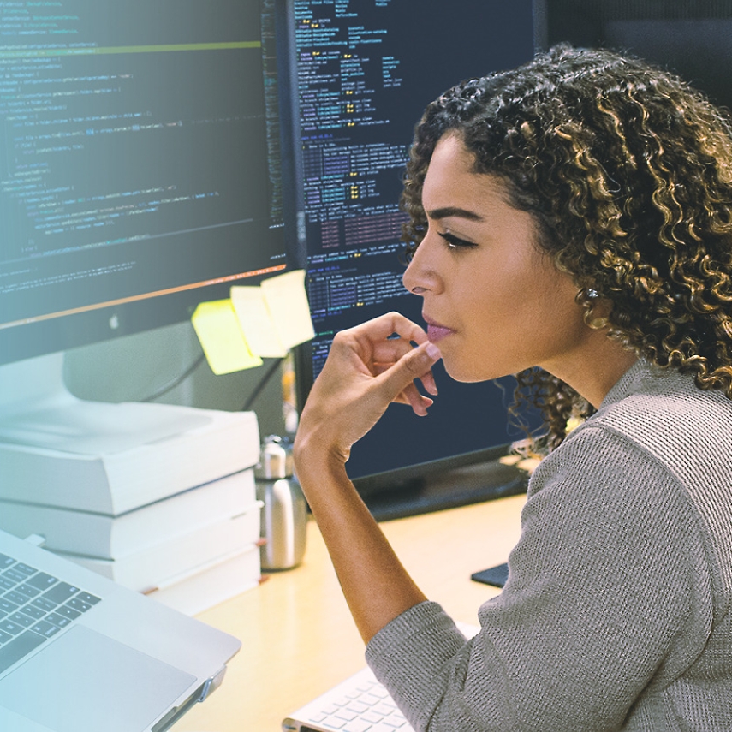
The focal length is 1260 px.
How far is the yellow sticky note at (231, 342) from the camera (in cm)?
142.9
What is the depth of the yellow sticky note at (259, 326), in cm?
144.0
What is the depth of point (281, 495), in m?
1.40
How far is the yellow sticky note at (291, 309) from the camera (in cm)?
146.8
